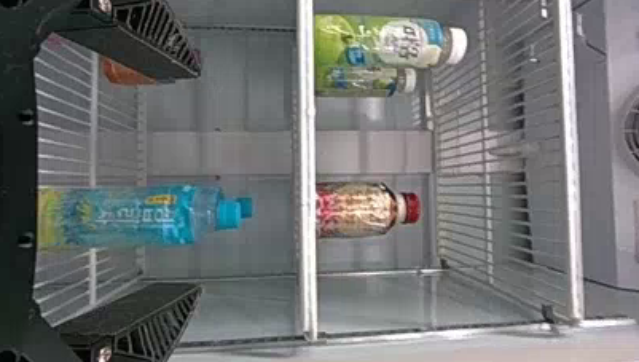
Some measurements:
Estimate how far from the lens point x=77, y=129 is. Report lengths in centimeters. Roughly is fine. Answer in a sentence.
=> From where the picture was taken, point x=77, y=129 is about 60 centimeters away.
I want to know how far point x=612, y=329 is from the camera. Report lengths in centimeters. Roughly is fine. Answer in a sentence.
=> From where the picture was taken, point x=612, y=329 is about 38 centimeters away.
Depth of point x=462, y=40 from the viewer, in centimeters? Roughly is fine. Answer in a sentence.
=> The z-distance from the camera to point x=462, y=40 is 38 centimeters.
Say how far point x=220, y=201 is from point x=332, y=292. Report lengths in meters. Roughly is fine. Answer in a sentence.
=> In the real scene, point x=220, y=201 and point x=332, y=292 are separated by 0.26 meters, point to point.
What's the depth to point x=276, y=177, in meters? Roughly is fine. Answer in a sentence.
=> Point x=276, y=177 lies at roughly 0.68 meters from the camera.
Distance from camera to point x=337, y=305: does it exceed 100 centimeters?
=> No
